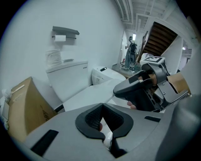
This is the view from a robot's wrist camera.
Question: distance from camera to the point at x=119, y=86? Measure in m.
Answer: 0.130 m

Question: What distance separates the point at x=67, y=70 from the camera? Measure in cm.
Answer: 29.7 cm

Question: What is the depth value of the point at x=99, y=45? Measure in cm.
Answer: 84.9 cm

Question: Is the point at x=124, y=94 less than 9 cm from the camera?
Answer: no

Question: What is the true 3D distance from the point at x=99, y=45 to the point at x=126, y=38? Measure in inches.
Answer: 128.6 in

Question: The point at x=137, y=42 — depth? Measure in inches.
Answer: 107.6 in

